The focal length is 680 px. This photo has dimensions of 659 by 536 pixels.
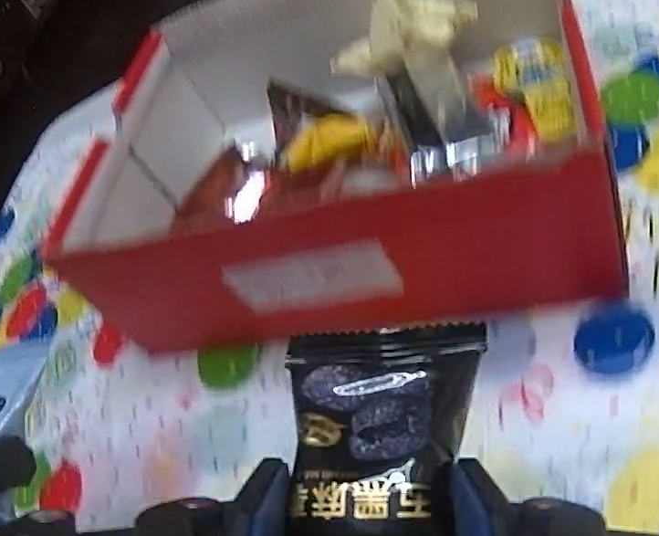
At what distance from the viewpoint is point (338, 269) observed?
11.92 inches

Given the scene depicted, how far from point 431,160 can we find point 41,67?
127.27 inches

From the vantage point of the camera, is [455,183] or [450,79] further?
[450,79]

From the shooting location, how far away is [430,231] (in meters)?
0.27

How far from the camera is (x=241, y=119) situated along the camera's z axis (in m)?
0.51

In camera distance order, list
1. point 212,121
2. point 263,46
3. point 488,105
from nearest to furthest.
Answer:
point 488,105
point 263,46
point 212,121

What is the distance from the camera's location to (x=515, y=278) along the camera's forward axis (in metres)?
0.29

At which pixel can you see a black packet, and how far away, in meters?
(382, 424), 0.141 meters

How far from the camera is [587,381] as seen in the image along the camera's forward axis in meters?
0.28

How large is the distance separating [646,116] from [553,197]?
16.0 cm

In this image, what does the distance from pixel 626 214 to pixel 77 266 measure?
0.28 metres

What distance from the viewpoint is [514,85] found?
38.2 centimetres

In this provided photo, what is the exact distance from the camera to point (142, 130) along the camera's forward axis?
1.392 ft

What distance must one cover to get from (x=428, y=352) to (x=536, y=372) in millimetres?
166

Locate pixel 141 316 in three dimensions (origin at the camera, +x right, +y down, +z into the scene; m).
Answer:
(-0.104, 0.026, 0.366)

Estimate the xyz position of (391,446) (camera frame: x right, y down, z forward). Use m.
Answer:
(0.013, 0.037, 0.139)

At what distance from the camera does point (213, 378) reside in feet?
1.24

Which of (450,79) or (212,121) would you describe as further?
(212,121)
